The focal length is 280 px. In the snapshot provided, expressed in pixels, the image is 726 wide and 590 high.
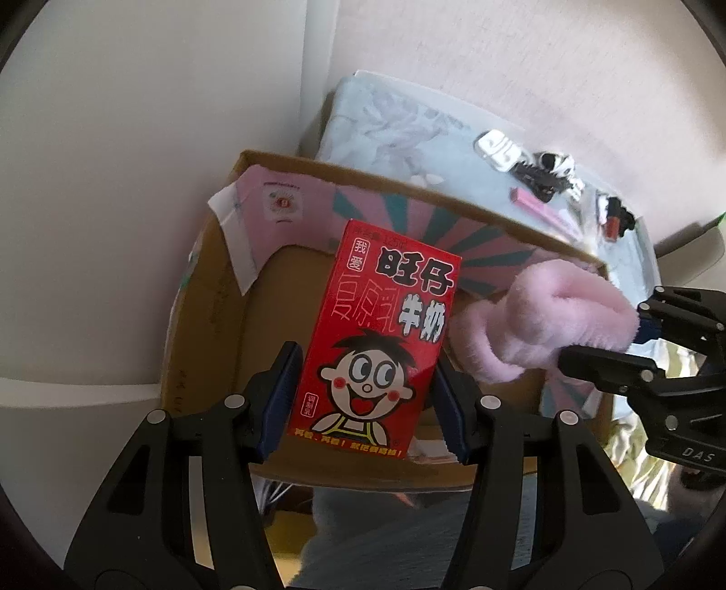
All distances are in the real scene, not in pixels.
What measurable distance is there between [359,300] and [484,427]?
2.37 inches

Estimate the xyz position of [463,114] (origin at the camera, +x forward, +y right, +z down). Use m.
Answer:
(0.322, 0.150, -0.268)

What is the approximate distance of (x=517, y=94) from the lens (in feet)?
0.83

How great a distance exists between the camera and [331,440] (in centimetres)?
9.5

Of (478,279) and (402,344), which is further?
(478,279)

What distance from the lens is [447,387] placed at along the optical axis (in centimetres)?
8.9

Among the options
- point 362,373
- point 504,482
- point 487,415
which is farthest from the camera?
point 362,373

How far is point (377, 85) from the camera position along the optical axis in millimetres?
327

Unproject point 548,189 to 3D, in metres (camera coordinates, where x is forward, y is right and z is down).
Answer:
(0.326, 0.282, -0.165)

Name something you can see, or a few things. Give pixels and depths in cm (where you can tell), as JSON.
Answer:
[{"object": "open cardboard box", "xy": [253, 291]}, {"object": "red milk carton", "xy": [381, 336], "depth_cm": 10.0}, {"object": "pink cloth", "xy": [545, 318], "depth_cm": 10.9}]

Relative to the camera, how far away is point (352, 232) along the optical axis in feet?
0.33

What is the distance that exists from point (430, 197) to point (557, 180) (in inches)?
11.70

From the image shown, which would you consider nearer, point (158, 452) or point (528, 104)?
point (158, 452)

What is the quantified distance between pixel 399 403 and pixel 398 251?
0.186ft

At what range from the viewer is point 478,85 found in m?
0.27

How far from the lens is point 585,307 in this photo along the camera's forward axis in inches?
4.12

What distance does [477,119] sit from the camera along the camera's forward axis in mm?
319

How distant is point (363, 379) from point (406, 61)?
405mm
